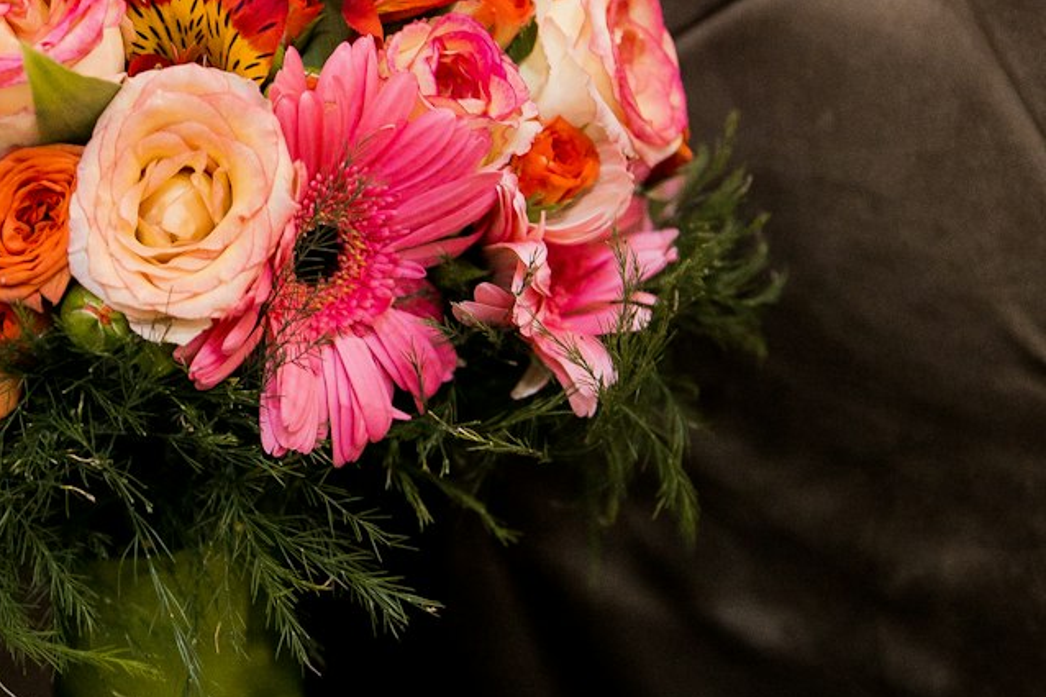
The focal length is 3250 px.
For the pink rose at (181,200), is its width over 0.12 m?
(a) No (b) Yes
a
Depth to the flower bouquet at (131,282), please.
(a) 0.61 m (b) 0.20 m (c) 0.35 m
a
